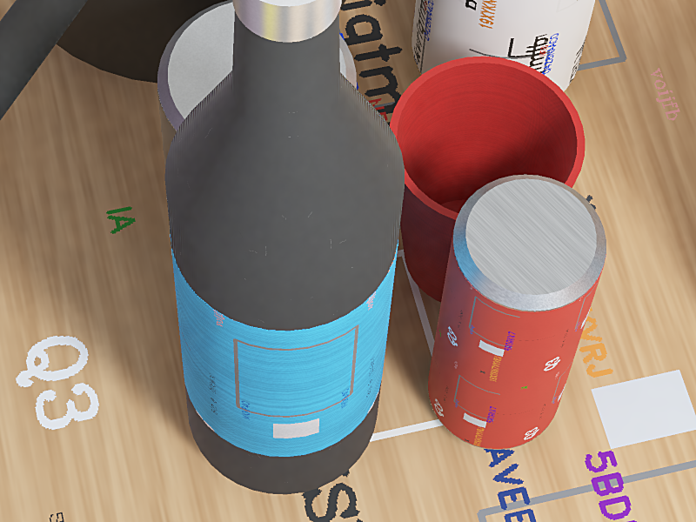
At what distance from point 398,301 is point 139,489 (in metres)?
0.131

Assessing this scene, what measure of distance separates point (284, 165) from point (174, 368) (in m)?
0.234

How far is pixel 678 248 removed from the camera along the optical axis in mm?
838

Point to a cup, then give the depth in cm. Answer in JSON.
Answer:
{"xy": [475, 147], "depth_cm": 81.1}

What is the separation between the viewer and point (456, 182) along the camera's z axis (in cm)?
83.0

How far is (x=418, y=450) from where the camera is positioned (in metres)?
0.793

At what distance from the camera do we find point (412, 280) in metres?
0.827

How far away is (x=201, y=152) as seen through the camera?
607 millimetres

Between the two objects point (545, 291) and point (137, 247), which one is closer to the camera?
point (545, 291)

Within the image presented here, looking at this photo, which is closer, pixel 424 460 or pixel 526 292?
pixel 526 292

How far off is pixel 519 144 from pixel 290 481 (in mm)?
162

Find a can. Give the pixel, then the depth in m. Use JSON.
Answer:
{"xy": [513, 309], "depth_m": 0.678}

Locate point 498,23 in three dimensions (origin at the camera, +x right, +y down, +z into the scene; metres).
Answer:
(0.060, -0.095, 0.797)

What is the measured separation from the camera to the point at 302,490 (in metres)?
0.781

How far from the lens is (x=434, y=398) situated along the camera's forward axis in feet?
2.581

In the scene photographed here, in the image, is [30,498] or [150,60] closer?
[30,498]

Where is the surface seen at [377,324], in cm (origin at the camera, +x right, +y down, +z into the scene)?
(1.0, 2.2, 68.6)

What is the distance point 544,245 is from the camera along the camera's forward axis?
68.4cm

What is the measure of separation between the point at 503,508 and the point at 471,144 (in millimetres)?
146
